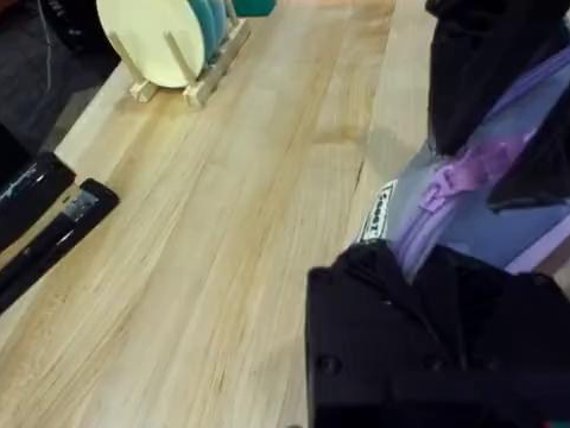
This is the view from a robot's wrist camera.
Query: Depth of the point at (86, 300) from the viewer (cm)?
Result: 32.4 centimeters
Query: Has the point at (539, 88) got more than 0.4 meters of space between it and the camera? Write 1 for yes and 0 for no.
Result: 0
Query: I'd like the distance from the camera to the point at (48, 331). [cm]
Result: 31.5 centimeters
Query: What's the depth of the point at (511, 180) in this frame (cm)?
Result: 16.8 centimeters
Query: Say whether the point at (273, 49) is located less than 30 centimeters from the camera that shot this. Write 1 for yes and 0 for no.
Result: 0
